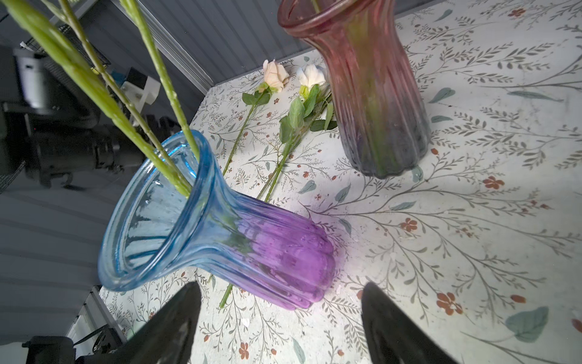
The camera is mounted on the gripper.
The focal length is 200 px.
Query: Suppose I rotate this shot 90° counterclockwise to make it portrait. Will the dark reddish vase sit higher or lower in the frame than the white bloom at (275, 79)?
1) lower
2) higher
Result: 2)
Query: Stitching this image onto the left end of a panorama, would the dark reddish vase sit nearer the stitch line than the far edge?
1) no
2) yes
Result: 2)
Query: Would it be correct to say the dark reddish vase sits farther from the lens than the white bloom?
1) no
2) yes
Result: 1)
